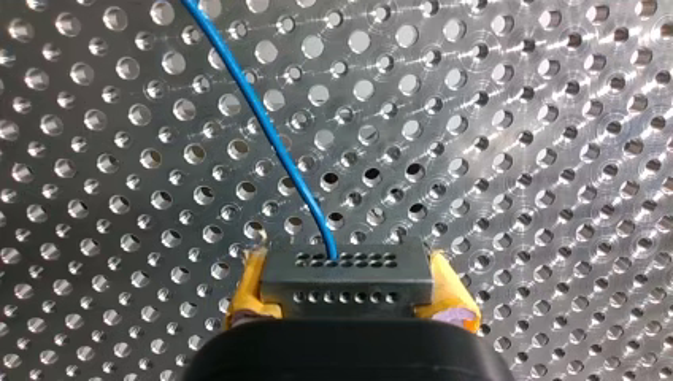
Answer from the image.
How far off is point (545,72) from whoever took this picture, in cm? ~21 centimeters
What is the true 3D distance from point (54,34) to point (483,91), in cm? ~18 centimeters
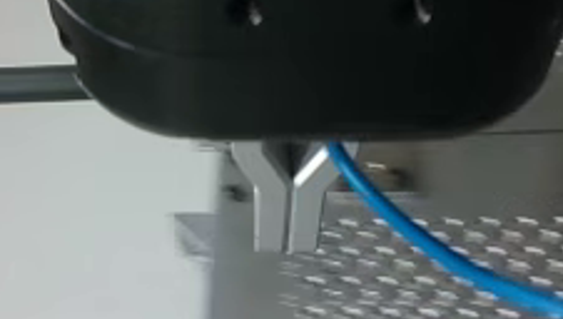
How far off is point (28,143) from whoever took this picture, in cm? ~138 centimeters
What is the true 3D distance from point (479,247) to point (511,257), in cm? ~2 centimeters
